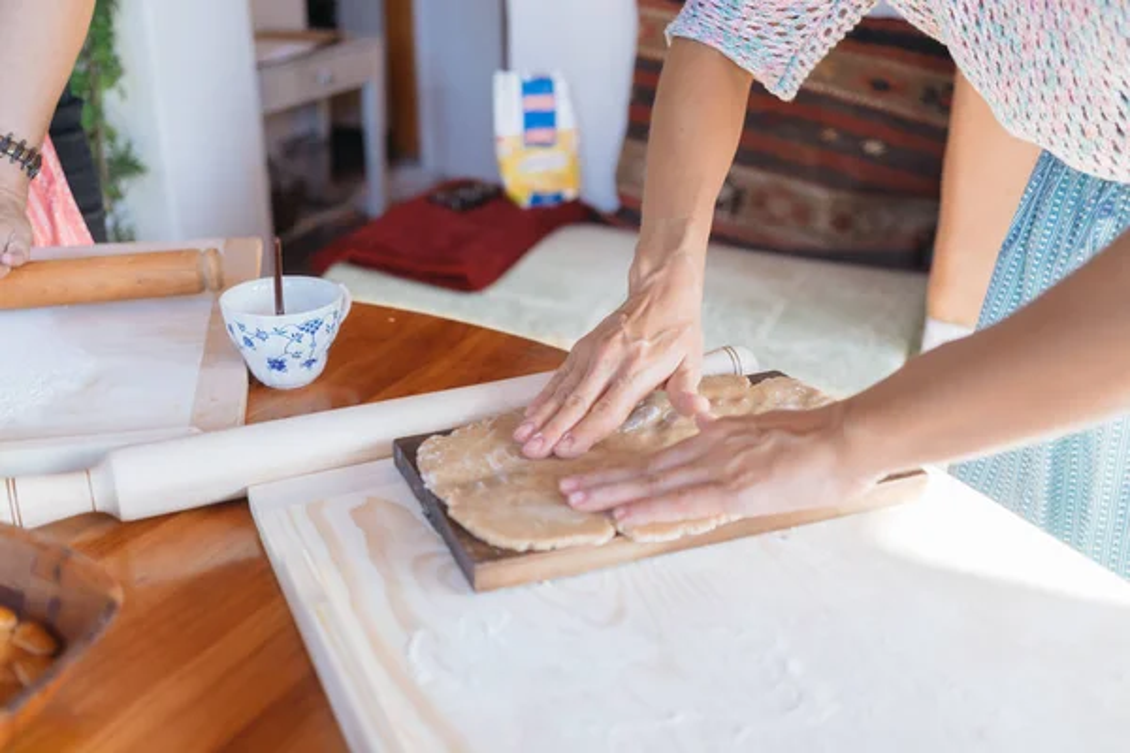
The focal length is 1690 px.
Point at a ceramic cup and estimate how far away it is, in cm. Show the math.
Location: (289, 332)
Edges: (228, 336), (347, 315)
Apparent size = √((347 − 228)² + (336 − 315)²) = 121 px
Real size ≈ 9.6 cm
Distance from the camera = focal length × real size / apparent size = 1690 × 9.6 / 121 = 134.1 cm
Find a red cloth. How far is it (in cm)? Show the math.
Location: (451, 240)
Edges: (311, 262), (594, 217)
Apparent size = √((594 − 311)² + (262 − 217)²) = 287 px
Real size ≈ 43.5 cm
Distance from the camera = focal length × real size / apparent size = 1690 × 43.5 / 287 = 256.1 cm
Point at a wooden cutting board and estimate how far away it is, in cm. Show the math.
Location: (613, 552)
Edges: (443, 537), (918, 496)
Apparent size = √((918 − 443)² + (537 − 496)²) = 477 px
Real size ≈ 31.9 cm
Distance from the camera = focal length × real size / apparent size = 1690 × 31.9 / 477 = 113.0 cm
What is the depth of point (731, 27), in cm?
144.8
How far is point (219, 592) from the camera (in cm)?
113.3
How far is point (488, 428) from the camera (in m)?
1.267
